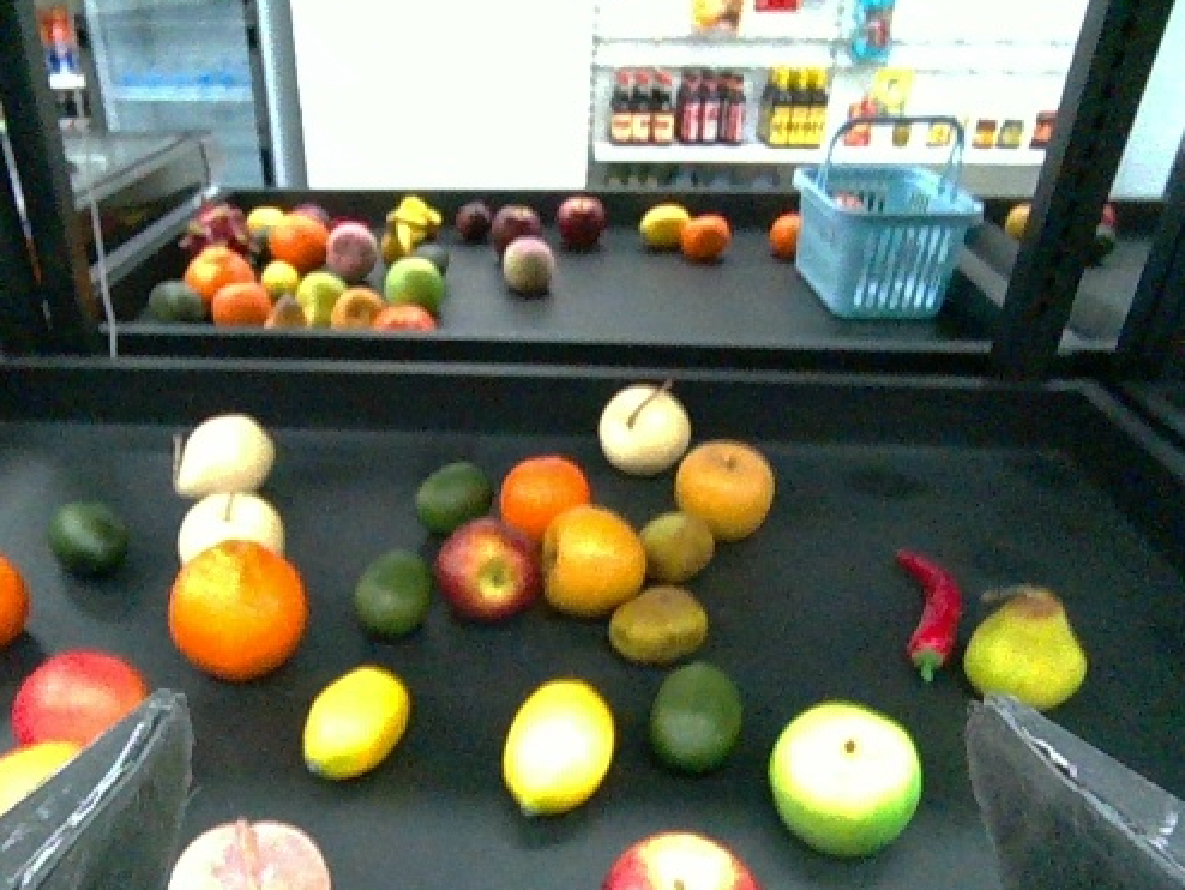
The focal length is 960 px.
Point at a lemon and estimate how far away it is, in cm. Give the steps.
Position in the image: (562, 747)
Opposite edges: (558, 680), (558, 814)
Span in the image = 814 − 680 = 134 px
Physical span ≈ 8.5 cm
Depth = focal length × physical span ÷ span in the image = 960 × 8.5 ÷ 134 = 60.9 cm
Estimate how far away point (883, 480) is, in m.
0.957
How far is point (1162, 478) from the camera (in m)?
0.853
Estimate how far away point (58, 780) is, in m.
0.081
